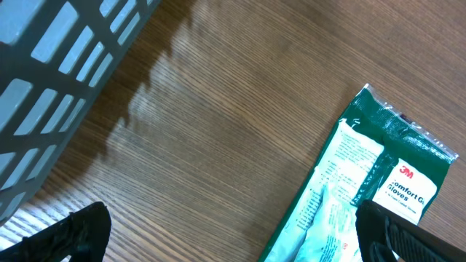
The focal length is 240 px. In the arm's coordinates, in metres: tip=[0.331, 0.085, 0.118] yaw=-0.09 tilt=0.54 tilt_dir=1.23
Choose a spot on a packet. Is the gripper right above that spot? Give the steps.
Packet: at (384, 161)
Where the gripper would land: (211, 175)
Offset right in the image ≈ 0.175 m
Offset up in the image ≈ 0.015 m
Image right, in the arm's axes = (cos(yaw), sin(yaw)) = (cos(-0.09), sin(-0.09)) = (0.996, -0.090)
Image up, in the arm's axes = (-sin(yaw), cos(yaw)) = (0.090, 0.996)
Move = offset right * image right + offset up * image up = 0.175 * (0.996, -0.090) + 0.015 * (0.090, 0.996) = (0.176, -0.001) m
Goal = tip + move = (0.331, 0.085) + (0.176, -0.001) = (0.507, 0.084) m
Length of the move = sqrt(0.176^2 + (-0.001)^2) = 0.176 m
Lined up (within 0.02 m)? 0.176 >= 0.02, so no
